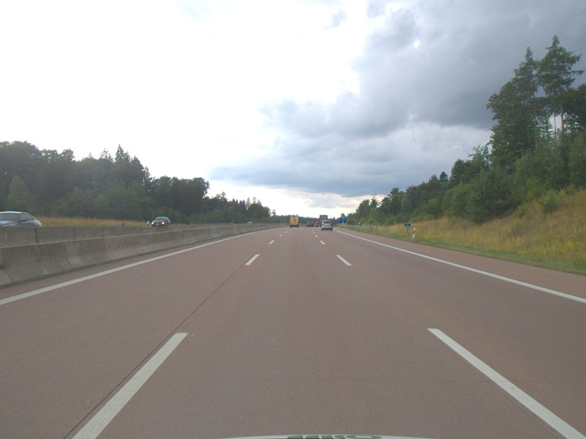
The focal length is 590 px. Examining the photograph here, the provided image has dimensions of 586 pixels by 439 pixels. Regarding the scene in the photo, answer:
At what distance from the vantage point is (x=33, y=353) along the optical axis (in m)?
6.66

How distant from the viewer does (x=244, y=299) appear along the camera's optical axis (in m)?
11.2

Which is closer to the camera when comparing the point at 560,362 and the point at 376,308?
the point at 560,362

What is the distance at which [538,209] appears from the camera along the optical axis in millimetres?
35872

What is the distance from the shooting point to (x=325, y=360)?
21.2 feet

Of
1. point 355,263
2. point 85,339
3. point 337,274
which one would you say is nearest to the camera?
point 85,339

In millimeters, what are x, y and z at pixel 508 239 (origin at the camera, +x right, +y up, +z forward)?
(13236, -1153, 36070)

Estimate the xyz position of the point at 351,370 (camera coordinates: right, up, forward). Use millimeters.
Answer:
(592, -1463, 6001)

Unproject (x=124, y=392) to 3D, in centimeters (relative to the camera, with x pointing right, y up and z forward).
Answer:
(-147, -144, 518)

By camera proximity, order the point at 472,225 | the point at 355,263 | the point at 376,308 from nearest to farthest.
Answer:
the point at 376,308 < the point at 355,263 < the point at 472,225

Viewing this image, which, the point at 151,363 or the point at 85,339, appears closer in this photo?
the point at 151,363

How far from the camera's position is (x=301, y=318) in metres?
9.23

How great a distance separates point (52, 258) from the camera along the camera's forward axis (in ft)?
51.2

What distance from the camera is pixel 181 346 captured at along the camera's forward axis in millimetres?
7118

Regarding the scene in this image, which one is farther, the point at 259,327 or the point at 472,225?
the point at 472,225

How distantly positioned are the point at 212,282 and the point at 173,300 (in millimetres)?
3118

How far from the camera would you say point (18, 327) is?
8276 mm

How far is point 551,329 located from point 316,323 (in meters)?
3.40

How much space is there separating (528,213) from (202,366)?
118ft

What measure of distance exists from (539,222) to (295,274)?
78.2 ft

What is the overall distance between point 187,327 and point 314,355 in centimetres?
237

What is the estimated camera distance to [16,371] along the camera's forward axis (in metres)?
5.94

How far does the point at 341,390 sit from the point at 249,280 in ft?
31.6
